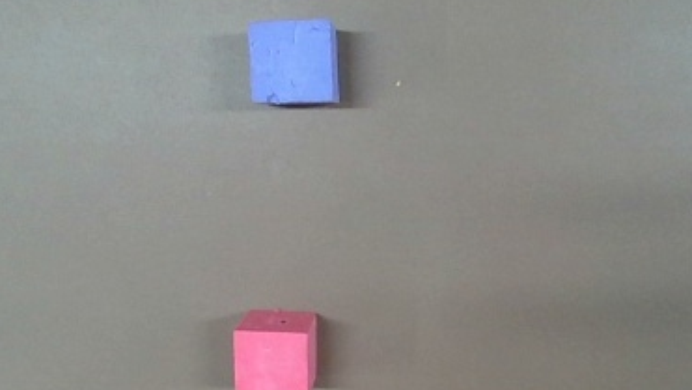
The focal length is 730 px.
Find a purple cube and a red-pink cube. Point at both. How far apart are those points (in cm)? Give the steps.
Purple cube: at (291, 53), depth ≈ 53.7 cm
Red-pink cube: at (271, 338), depth ≈ 57.8 cm
Difference across the image ≈ 21.7 cm
Depth difference = 57.8 - 53.7 = 4.1 cm
Distance = sqrt(difference across the image^2 + depth difference^2) = sqrt(21.7^2 + 4.1^2) = 22.1 cm
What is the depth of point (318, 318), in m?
0.633
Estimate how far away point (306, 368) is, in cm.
57.9
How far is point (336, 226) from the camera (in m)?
0.617
